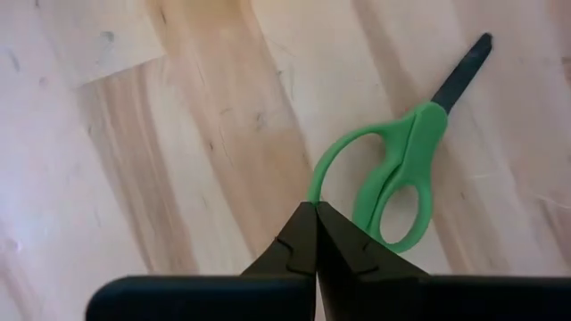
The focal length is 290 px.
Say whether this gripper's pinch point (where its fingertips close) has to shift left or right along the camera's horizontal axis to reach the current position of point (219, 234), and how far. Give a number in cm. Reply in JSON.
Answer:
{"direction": "left", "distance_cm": 4.2}

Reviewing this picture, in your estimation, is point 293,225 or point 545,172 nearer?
point 293,225

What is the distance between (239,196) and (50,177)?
0.082 metres

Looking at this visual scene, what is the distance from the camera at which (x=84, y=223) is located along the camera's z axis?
126 millimetres

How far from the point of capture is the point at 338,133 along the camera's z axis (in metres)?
0.135

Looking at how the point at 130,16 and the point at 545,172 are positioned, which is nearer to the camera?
the point at 130,16

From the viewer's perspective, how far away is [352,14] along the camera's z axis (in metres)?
0.134

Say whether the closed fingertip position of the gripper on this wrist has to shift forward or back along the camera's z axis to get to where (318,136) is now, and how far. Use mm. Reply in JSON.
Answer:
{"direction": "forward", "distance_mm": 25}

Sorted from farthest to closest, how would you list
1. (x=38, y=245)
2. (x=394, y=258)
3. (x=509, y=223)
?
(x=509, y=223)
(x=38, y=245)
(x=394, y=258)

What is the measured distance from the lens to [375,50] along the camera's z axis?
0.135 meters

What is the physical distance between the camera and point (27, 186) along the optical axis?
12.3cm

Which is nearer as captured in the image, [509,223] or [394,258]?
[394,258]

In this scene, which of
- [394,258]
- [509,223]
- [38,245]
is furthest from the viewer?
[509,223]

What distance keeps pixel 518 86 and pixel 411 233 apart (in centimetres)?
9.2

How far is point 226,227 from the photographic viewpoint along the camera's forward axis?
0.433 feet

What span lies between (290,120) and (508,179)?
113mm

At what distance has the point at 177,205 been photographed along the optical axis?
0.129m

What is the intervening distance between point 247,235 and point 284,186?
28mm

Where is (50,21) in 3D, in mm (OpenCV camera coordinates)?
(-101, -60, 122)

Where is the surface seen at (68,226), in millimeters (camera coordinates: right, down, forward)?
(-96, 27, 125)

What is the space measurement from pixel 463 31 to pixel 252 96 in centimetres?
10.7

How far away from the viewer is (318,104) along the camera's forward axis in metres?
0.133

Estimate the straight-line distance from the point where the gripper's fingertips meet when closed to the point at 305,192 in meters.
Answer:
0.026

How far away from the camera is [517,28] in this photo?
14.1cm

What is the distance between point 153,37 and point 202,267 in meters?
0.105

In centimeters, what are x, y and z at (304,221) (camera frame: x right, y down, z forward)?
(0.5, 1.7, 8.7)

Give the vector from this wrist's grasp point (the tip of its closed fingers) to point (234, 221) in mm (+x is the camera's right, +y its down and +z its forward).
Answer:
(-35, 7, 22)
